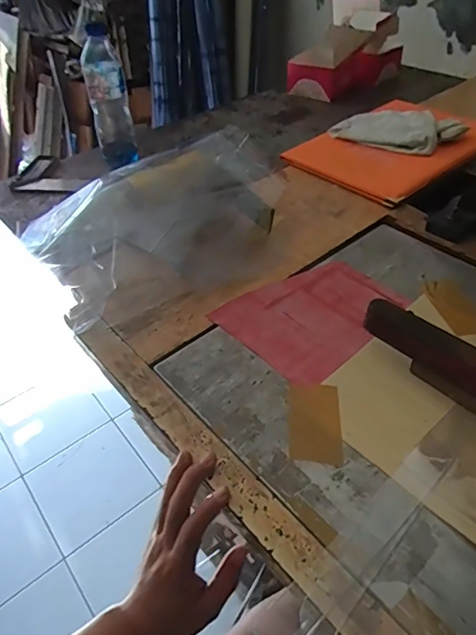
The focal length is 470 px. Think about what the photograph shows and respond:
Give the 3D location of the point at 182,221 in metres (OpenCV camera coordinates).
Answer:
(-0.072, -0.126, 0.610)

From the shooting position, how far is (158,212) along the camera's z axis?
23.95 inches

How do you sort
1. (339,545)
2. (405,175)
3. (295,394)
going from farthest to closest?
(405,175), (295,394), (339,545)

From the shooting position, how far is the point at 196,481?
40.3 centimetres

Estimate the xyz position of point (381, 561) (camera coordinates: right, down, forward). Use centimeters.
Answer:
(10.6, 18.2, 34.5)

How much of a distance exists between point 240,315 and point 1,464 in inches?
48.63

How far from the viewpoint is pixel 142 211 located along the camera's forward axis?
0.610 meters

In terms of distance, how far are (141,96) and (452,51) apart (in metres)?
1.562

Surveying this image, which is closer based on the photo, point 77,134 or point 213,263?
point 213,263

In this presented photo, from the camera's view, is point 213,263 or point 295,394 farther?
point 213,263

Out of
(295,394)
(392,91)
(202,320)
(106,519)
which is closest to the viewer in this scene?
(295,394)

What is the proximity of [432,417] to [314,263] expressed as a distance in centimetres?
26.0

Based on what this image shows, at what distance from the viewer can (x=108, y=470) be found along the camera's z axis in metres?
1.415

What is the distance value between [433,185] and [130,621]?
2.331ft

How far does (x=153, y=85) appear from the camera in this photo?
2158mm

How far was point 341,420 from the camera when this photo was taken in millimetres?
439

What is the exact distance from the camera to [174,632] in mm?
416

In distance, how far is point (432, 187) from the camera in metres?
0.739

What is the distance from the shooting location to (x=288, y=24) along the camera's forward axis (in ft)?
7.096

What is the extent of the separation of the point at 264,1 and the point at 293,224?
1.925 metres

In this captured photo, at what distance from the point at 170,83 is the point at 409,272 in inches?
74.51

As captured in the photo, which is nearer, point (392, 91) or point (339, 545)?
point (339, 545)

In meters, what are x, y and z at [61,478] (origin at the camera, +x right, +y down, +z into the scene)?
(-0.538, 0.490, 1.416)
